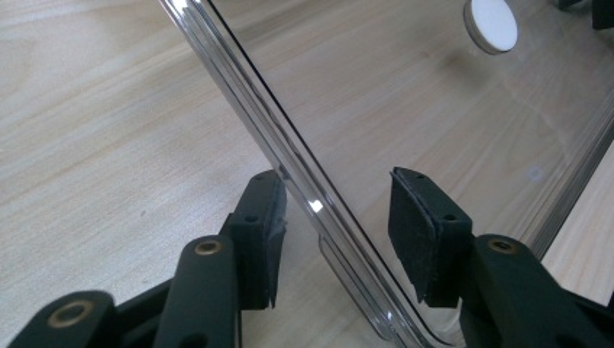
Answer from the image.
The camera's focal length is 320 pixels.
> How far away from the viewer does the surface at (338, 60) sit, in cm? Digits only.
17.4
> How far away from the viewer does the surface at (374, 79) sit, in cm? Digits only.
17.5
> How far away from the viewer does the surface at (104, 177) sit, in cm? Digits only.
12.1
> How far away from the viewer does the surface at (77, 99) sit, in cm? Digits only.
13.1
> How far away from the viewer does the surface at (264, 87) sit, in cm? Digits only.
15.2
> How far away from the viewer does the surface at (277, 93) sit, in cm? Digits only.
15.5
